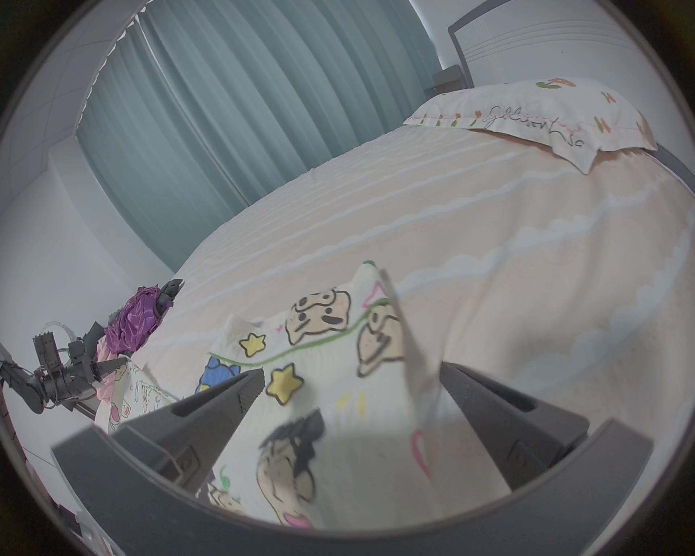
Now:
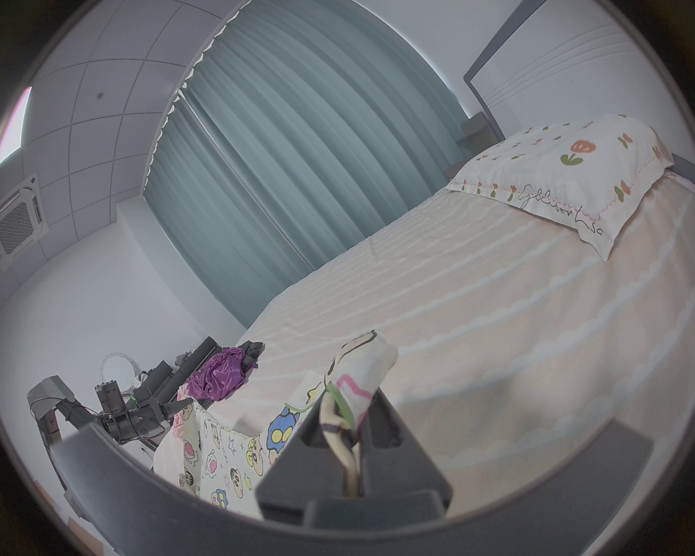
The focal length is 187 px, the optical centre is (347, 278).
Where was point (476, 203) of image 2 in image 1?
[434, 130]
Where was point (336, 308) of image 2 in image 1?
[260, 229]
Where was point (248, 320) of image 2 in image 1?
[178, 266]
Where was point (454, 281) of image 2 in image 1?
[399, 181]
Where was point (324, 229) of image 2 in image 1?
[265, 161]
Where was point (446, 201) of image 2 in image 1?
[402, 133]
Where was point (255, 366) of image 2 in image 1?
[171, 305]
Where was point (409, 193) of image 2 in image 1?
[364, 131]
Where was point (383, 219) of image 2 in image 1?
[332, 155]
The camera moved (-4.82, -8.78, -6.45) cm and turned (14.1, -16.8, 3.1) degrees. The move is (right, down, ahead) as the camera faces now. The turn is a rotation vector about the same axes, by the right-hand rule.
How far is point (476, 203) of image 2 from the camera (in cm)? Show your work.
In image 1: (434, 130)
Lens distortion: too large to triangulate
Depth ≈ 45.7 cm
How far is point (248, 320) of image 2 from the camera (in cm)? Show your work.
In image 1: (178, 266)
Lens distortion: too large to triangulate
Depth ≈ 231.3 cm
